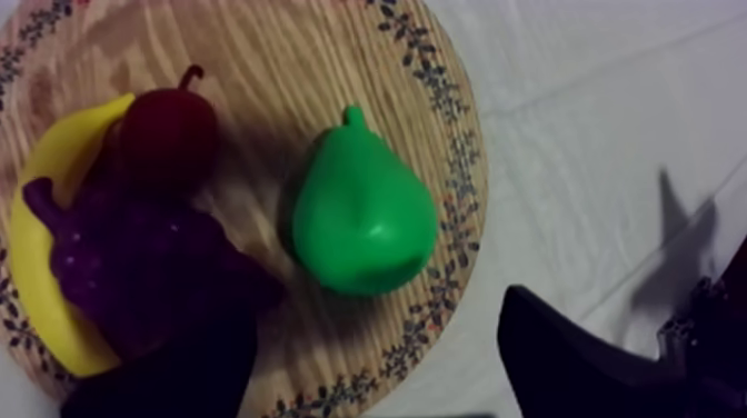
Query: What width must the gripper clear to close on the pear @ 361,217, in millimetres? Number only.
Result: 68
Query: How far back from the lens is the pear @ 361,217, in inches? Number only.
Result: 7.2
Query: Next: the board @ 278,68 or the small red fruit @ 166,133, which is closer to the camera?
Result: small red fruit
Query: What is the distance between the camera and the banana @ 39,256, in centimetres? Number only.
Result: 16.0
